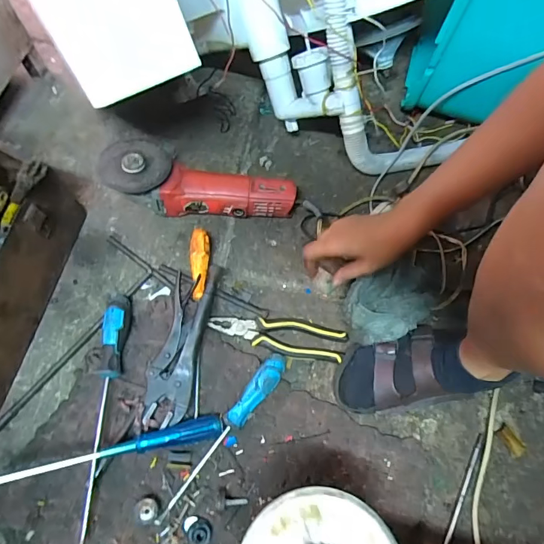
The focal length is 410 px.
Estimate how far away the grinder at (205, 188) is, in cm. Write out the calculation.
Edges: (98, 159), (289, 215)
Real size parallel to the image plane: about 31.1 cm
Size in pixels = sqrt((289 - 98)^2 + (215 - 159)^2) = 199 px
Depth = focal length * real size / size in pixels = 410 * 31.1 / 199 = 64.1 cm
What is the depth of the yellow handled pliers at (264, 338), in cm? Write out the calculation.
Edges: (209, 319), (345, 342)
Real size parallel to the image plane: about 19.7 cm
Size in pixels = sqrt((345 - 209)^2 + (342 - 319)^2) = 138 px
Depth = focal length * real size / size in pixels = 410 * 19.7 / 138 = 58.5 cm
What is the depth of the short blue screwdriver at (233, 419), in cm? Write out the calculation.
Edges: (277, 355), (159, 523)
Real size parallel to the image plane: about 26.3 cm
Size in pixels = sqrt((277 - 159)^2 + (523 - 355)^2) = 205 px
Depth = focal length * real size / size in pixels = 410 * 26.3 / 205 = 52.6 cm
